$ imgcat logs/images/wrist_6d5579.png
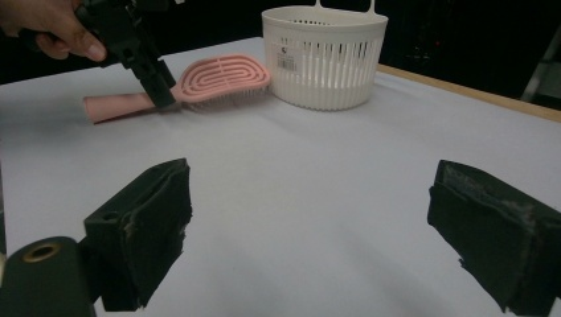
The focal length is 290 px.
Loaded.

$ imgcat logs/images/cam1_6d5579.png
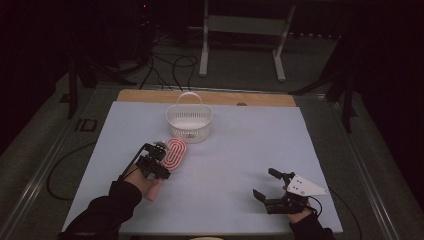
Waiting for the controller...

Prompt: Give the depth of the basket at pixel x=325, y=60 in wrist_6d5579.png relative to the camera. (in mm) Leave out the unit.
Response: 318

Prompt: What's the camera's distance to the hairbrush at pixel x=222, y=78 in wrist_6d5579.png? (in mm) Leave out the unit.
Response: 361

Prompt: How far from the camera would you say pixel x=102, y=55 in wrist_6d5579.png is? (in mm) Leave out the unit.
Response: 296

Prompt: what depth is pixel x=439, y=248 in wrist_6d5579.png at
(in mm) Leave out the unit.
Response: 190

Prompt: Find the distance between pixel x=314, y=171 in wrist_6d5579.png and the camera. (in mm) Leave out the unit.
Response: 259

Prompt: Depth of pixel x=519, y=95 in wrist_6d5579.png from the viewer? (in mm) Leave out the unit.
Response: 1450

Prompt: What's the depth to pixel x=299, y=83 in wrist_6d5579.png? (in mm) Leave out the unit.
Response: 347

